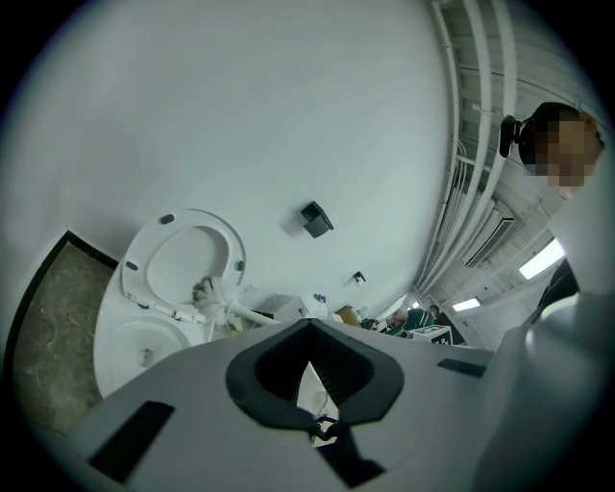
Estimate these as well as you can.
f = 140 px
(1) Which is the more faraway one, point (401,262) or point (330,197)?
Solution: point (401,262)
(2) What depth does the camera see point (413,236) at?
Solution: about 166.0 cm
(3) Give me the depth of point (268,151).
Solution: about 55.0 cm
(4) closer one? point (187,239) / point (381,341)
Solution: point (381,341)
